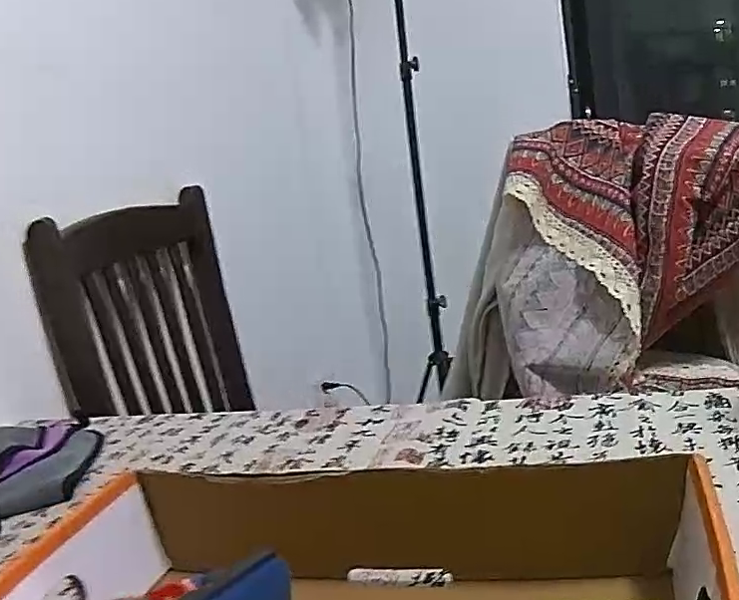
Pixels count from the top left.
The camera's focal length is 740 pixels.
Pixel (x=128, y=283) is how far from the camera?

106 cm.

How much distance lies between pixel (x=205, y=224) and pixel (x=234, y=226), point to point?

21 cm.

Out of pixel (x=205, y=224) and pixel (x=278, y=198), which one is the farther away?

Pixel (x=278, y=198).

Give the depth of pixel (x=640, y=278) relative to the camera.

103 cm.

Need depth of pixel (x=90, y=477) from the camera.

63 cm.

If I'm looking through this camera, how far away is pixel (x=234, y=226)?

144 cm.

